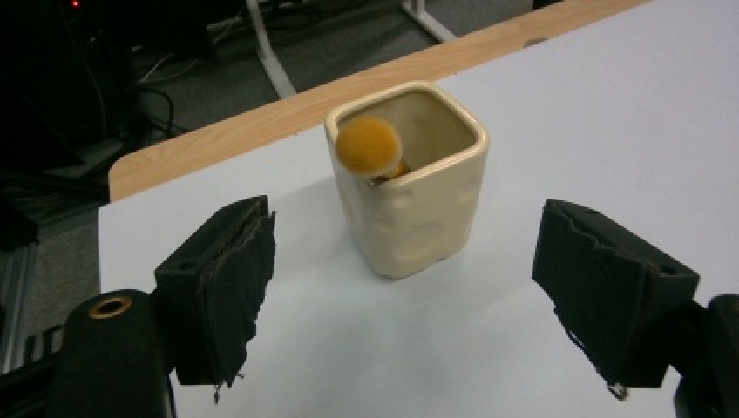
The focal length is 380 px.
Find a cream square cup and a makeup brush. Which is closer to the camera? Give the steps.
Cream square cup: at (408, 213), depth: about 21.6 cm
Makeup brush: at (368, 140), depth: about 15.7 cm
Depths: 15.7 < 21.6
Answer: makeup brush
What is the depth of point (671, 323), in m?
0.068
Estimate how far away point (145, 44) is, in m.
1.664
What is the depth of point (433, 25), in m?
1.660
